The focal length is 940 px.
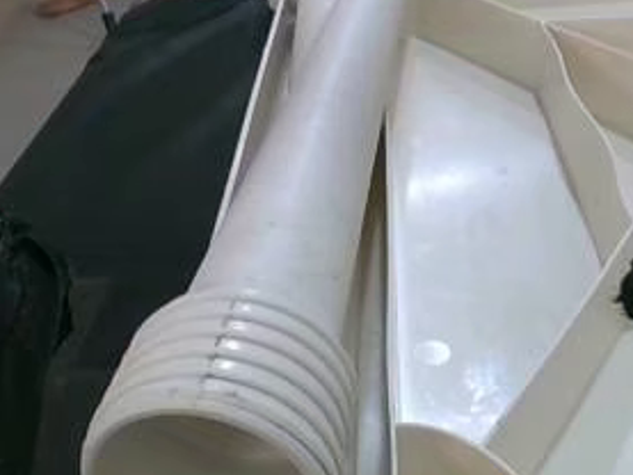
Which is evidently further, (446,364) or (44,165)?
(44,165)

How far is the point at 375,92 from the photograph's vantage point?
307mm

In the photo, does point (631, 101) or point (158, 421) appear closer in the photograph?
point (158, 421)

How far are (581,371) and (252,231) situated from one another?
8.5cm

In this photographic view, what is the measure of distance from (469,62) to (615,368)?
0.21 m

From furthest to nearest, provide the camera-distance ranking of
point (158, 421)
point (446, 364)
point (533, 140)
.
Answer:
point (533, 140) > point (446, 364) > point (158, 421)

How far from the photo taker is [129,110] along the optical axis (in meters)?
0.44

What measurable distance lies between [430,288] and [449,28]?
0.21 meters

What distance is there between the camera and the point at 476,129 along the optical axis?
0.36 metres

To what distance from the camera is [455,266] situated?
277 millimetres

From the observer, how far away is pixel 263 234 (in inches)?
8.18

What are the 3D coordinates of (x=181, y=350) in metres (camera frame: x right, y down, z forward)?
(-0.023, 0.019, 0.162)

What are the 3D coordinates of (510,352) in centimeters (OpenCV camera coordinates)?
(5.0, 2.9, 24.4)

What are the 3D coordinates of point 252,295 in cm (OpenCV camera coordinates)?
(-1.2, 1.1, 17.8)

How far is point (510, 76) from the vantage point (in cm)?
40.1

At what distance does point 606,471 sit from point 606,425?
1.3 centimetres

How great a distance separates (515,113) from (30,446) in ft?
1.01

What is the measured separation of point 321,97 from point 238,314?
0.13m

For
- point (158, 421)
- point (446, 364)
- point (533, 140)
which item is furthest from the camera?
point (533, 140)

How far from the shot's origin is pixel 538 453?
208mm

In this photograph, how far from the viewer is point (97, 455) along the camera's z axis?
0.16 m

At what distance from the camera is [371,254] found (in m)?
0.27

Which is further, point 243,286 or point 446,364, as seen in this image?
point 446,364
